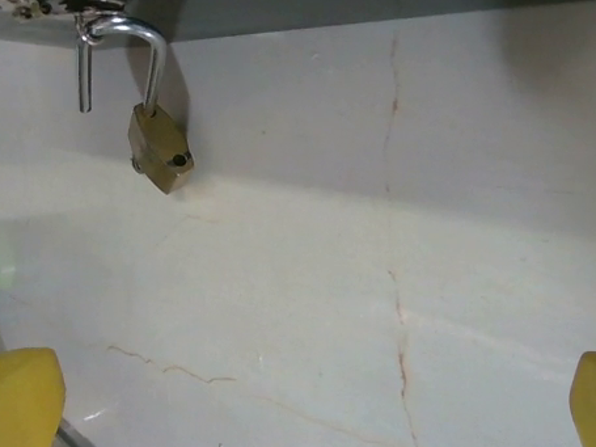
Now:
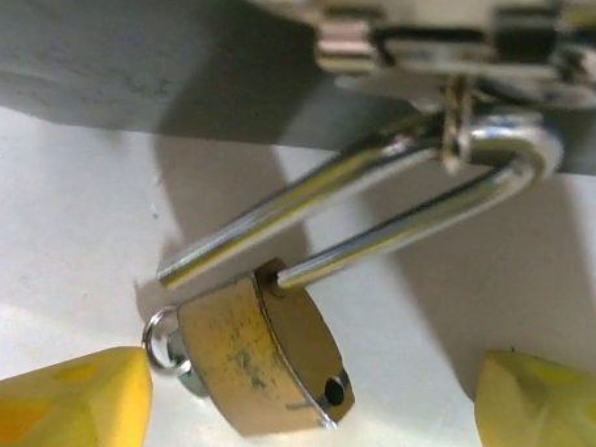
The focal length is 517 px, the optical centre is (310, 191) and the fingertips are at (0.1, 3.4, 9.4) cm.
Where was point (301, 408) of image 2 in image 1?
[164, 168]
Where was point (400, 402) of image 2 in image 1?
[230, 169]
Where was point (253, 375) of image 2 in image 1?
[147, 156]
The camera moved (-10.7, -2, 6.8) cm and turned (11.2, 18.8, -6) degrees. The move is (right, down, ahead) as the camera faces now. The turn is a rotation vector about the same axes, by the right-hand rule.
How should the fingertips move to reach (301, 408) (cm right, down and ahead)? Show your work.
In image 1: (164, 168)
Lens distortion: small
With the camera's turn undone = (164, 168) rotated by (-11.2, -18.8, 6) degrees = (-50, 247)
Disparity in x = -50 - 301 = -351 px
Pixels from centre = -50 - 310 = -360 px
Depth = (focal length · move right - pixels from centre · move ahead) / disparity = (517 · (-10.7) - (-360) · 6.8) / (-351) = (-5531.9 - (-2448)) / (-351) = -3083.9 / (-351) = 8.8 cm
Right of the camera = (x - centre x) · depth / focal length = (301 - 310) · 8.8 / 517 = -0.2 cm
Down from the camera = (y - centre y) · depth / focal length = (408 - 191) · 8.8 / 517 = 3.7 cm
From the fingertips = (right, down, depth) - fingertips = (-0.2, 3.7, 8.8) - (0.1, 3.4, 9.4) = (-0.3, 0.3, -0.6) cm
Between the fingers? yes
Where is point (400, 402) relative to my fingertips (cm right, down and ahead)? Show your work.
In image 1: (230, 169)
Lens distortion: small
With the camera's turn undone = (230, 169) rotated by (-11.2, -18.8, 6) degrees = (35, 256)
Disparity in x = 35 - 400 = -365 px
Pixels from centre = 35 - 310 = -275 px
Depth = (focal length · move right - pixels from centre · move ahead) / disparity = (517 · (-10.7) - (-275) · 6.8) / (-365) = (-5531.9 - (-1870)) / (-365) = -3661.9 / (-365) = 10.0 cm
Right of the camera = (x - centre x) · depth / focal length = (400 - 310) · 10.0 / 517 = 1.7 cm
Down from the camera = (y - centre y) · depth / focal length = (402 - 191) · 10.0 / 517 = 4.1 cm
From the fingertips = (right, down, depth) - fingertips = (1.7, 4.1, 10.0) - (0.1, 3.4, 9.4) = (1.6, 0.7, 0.6) cm
Between the fingers? yes
